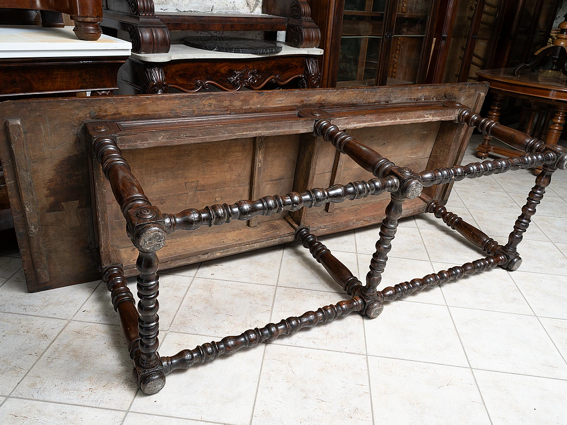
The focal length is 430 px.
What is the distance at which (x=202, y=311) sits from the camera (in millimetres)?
1961

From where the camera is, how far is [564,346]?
2015 mm

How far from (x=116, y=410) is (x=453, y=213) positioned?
93.5 inches

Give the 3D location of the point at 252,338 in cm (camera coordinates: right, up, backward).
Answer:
(-12, -50, -171)

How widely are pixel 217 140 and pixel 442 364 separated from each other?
135 cm

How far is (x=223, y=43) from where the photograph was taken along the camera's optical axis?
116 inches

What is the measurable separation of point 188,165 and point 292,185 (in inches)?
25.5

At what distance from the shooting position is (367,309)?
78.8 inches

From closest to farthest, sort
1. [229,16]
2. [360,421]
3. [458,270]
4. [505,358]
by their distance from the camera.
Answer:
[360,421]
[505,358]
[458,270]
[229,16]

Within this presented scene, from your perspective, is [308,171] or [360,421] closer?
[360,421]

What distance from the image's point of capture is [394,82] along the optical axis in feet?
13.8

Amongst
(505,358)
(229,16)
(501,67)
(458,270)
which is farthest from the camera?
(501,67)

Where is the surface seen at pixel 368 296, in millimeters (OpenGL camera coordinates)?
(391, -385, -1988)

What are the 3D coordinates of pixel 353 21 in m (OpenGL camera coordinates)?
(0.57, 1.57, -3.55)

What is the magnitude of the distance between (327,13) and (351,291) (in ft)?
7.48

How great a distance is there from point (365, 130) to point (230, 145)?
32.6 inches

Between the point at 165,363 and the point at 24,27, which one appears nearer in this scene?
the point at 165,363

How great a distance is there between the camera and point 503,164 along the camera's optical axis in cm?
209

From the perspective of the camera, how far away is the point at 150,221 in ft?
4.08

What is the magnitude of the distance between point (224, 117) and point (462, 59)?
151 inches

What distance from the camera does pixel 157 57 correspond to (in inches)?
95.6

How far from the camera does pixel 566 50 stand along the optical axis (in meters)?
4.20

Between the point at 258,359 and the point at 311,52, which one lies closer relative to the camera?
the point at 258,359
